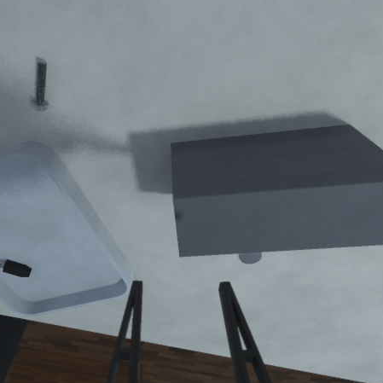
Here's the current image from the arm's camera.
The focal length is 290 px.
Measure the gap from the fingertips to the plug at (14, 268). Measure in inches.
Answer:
Looks like 7.5 inches.
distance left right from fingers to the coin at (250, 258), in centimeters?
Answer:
Around 7.0 centimeters right.
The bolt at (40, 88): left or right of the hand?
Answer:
Should be left.
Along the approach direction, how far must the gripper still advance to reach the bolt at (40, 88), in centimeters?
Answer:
Approximately 9.3 centimeters.
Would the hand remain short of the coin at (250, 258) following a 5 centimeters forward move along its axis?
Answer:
yep
